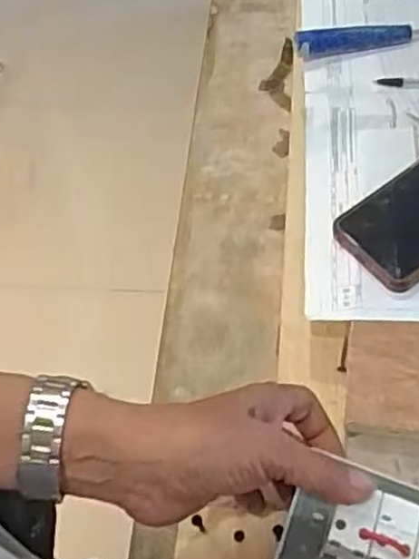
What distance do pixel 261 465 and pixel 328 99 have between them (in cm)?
36.0

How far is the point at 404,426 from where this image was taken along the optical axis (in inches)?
18.52

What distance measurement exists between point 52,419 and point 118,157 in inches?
70.13

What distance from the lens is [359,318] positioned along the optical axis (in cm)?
51.4

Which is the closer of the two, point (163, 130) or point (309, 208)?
point (309, 208)

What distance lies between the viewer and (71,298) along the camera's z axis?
172.4 cm

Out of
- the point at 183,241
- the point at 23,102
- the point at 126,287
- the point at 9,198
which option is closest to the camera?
the point at 183,241

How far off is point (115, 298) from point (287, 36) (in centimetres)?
101.6

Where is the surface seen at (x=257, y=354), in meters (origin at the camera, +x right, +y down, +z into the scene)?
(0.039, 0.060, 0.585)

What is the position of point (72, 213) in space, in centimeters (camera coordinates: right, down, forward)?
(-37.3, -18.1, 194.2)

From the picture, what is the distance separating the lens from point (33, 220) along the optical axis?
192.7 cm

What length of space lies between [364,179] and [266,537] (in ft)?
0.918

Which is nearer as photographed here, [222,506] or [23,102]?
[222,506]

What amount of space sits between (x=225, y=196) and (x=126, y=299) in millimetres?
1050

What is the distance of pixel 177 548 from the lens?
497 millimetres

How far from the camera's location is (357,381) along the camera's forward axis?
0.490 meters

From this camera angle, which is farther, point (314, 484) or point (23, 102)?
point (23, 102)

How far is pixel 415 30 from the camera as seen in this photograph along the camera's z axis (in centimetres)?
66.2

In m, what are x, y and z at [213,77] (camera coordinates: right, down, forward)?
(0.004, -0.225, 0.774)

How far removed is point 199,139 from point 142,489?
1.344ft

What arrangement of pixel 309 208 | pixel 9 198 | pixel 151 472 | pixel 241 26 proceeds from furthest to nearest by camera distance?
pixel 9 198 → pixel 241 26 → pixel 309 208 → pixel 151 472

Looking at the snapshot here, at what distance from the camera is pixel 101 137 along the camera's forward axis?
7.014 feet

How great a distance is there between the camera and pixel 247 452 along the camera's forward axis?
389mm
